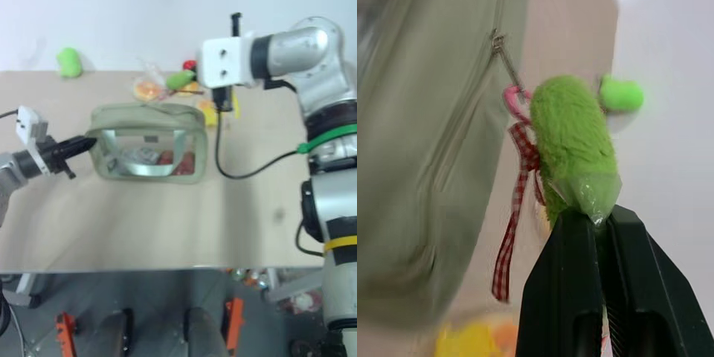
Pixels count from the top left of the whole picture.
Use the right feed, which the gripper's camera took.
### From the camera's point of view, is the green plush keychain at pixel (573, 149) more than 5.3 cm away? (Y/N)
Y

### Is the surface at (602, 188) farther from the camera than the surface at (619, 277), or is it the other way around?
The surface at (602, 188)

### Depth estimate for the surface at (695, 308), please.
6.0 cm

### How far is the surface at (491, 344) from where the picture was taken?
31.1 cm

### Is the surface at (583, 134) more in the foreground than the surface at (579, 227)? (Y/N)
N

